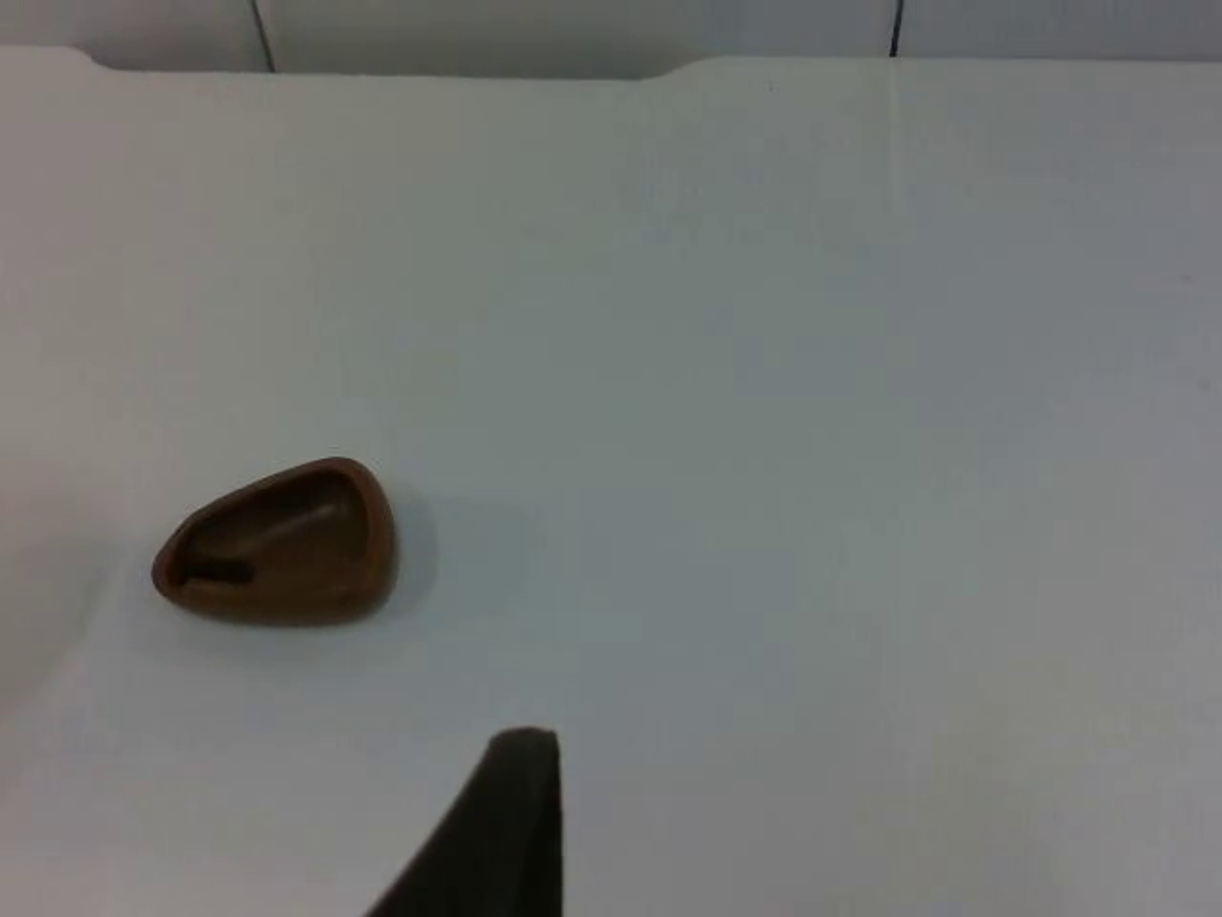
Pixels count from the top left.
- the cup span: 0.09 m
- the cup depth: 0.48 m
